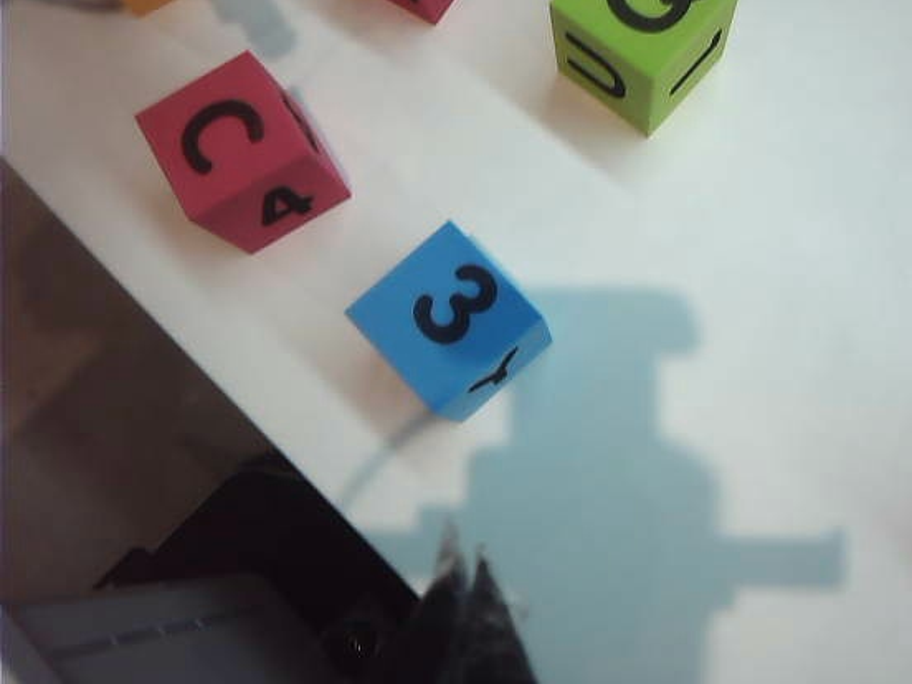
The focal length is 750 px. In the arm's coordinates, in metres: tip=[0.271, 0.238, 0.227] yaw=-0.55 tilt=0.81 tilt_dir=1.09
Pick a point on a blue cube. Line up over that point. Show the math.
Blue cube: pixel (446, 316)
Where the gripper would land: (558, 516)
Offset right in the picture ~ -0.037 m
Offset up in the picture ~ 0.068 m
Picture right, in the arm's axes = (cos(yaw), sin(yaw)) = (cos(-0.55), sin(-0.55)) = (0.853, -0.523)
Picture up, in the arm's axes = (-sin(yaw), cos(yaw)) = (0.523, 0.853)
Move = offset right * picture right + offset up * picture up = -0.037 * (0.853, -0.523) + 0.068 * (0.523, 0.853) = (0.004, 0.077) m
New position = tip + move = (0.271, 0.238) + (0.004, 0.077) = (0.275, 0.315) m
Length of the move = sqrt(0.004**2 + 0.077**2) = 0.077 m
Lined up to begin with (within 0.02 m)? 0.077 >= 0.02, so no
